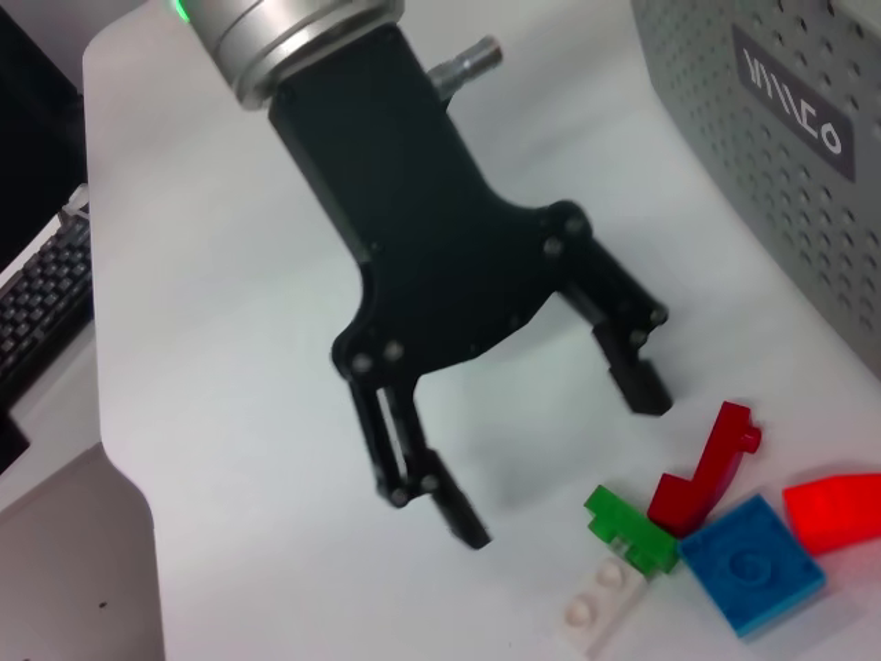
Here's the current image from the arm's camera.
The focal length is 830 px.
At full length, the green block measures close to 3.4 cm.
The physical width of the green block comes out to 1.6 cm.
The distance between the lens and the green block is 27.5 cm.
